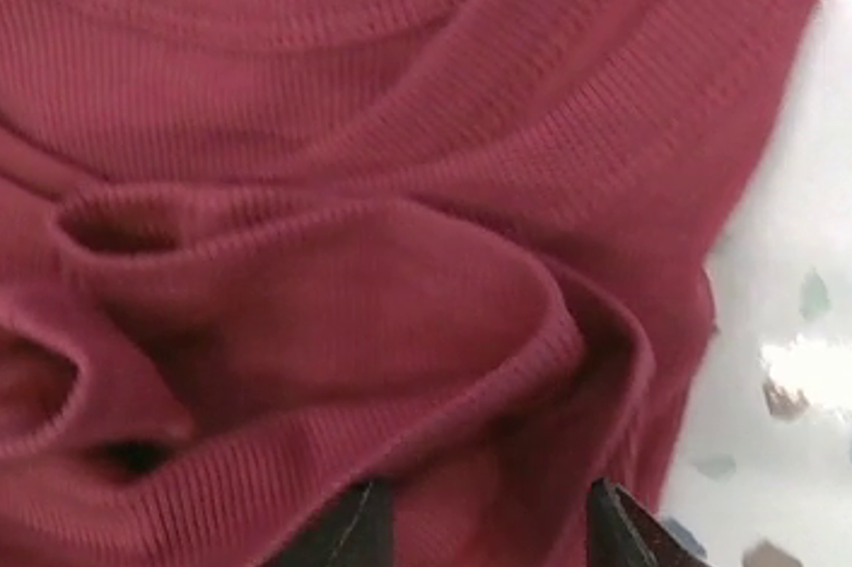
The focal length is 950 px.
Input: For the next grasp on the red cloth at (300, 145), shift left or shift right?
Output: left
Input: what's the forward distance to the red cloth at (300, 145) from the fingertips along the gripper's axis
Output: 5.9 cm
